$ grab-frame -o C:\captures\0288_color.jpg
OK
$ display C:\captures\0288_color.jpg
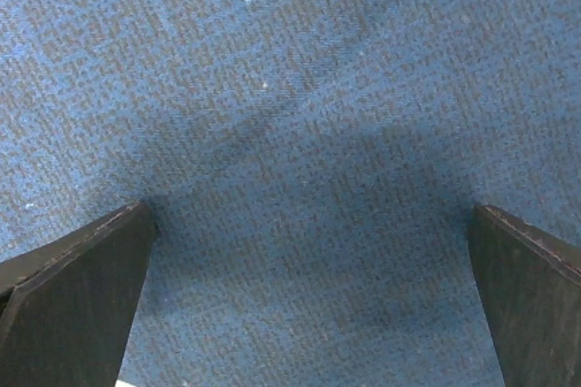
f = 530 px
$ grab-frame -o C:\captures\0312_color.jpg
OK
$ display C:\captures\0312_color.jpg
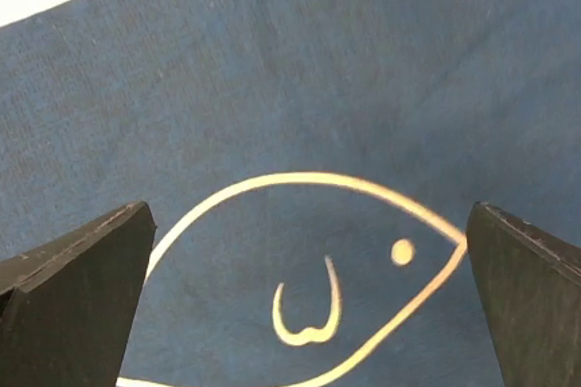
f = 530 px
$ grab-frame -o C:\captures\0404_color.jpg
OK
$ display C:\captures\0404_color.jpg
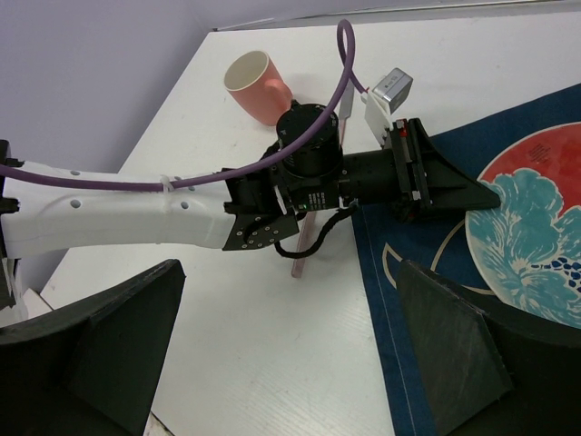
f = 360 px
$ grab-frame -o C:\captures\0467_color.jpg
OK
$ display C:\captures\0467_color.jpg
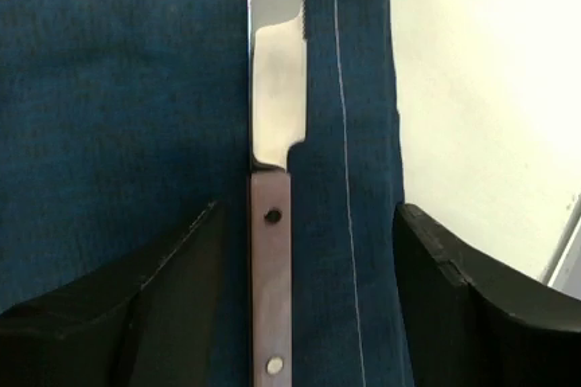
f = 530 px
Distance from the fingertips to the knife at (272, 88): 3.7 cm.
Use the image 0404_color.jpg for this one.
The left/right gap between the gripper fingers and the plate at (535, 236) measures 24.4 cm to the right.
